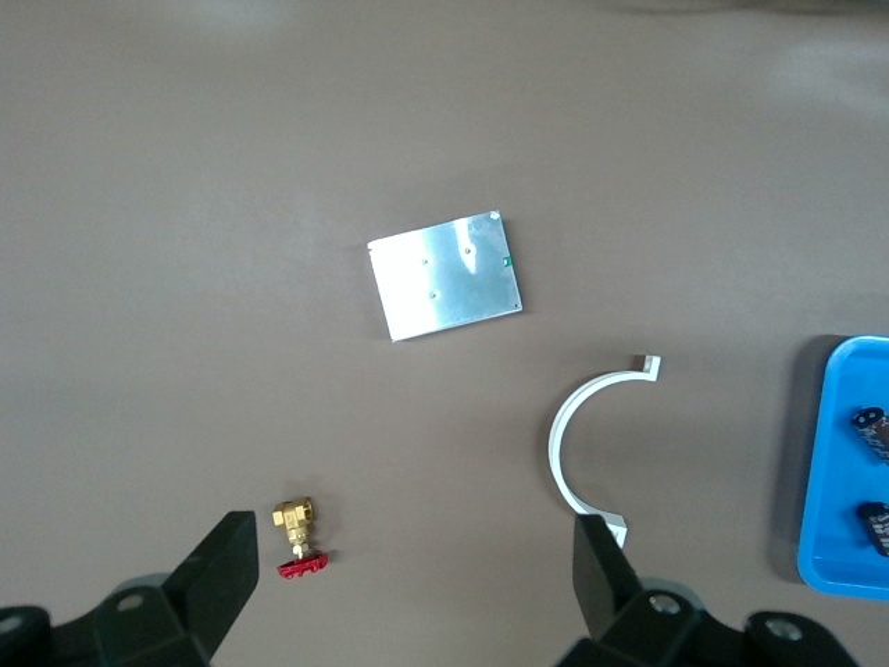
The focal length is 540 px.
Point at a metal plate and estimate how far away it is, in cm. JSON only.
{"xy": [446, 274], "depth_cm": 51.8}
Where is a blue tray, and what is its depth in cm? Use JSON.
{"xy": [838, 559], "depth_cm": 56.0}
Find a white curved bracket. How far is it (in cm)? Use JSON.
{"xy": [600, 382], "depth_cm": 53.5}
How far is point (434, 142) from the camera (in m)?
0.55
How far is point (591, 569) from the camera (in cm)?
13.1
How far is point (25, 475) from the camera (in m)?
0.58
